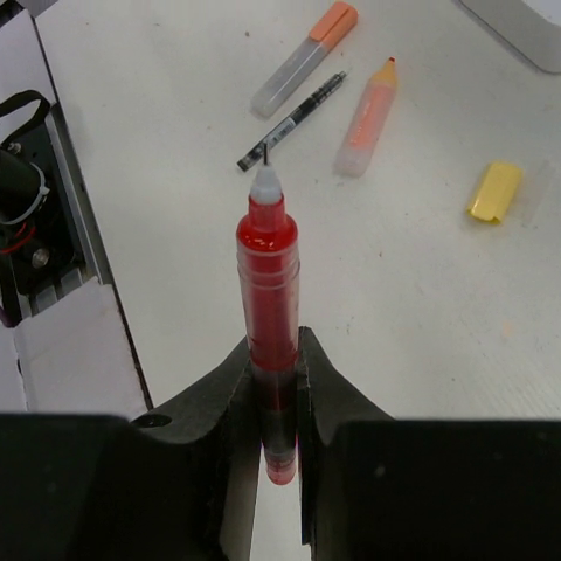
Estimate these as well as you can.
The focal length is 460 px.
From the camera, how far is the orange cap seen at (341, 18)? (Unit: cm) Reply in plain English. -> The orange cap seen at (341, 18) sits 38.0 cm from the camera.
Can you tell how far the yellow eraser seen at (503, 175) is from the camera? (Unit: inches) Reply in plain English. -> The yellow eraser seen at (503, 175) has a depth from the camera of 11.5 in.
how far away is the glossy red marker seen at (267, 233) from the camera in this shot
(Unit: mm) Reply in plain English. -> Measured from the camera, the glossy red marker seen at (267, 233) is 67 mm away.
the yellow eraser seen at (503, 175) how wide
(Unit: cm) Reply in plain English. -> Width-wise, the yellow eraser seen at (503, 175) comes in at 2.3 cm.
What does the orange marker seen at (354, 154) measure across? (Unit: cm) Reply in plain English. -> The span of the orange marker seen at (354, 154) from edge to edge is 2.2 cm.
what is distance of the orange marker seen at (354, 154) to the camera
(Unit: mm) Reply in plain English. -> Along the camera's viewing axis, the orange marker seen at (354, 154) is 338 mm out.
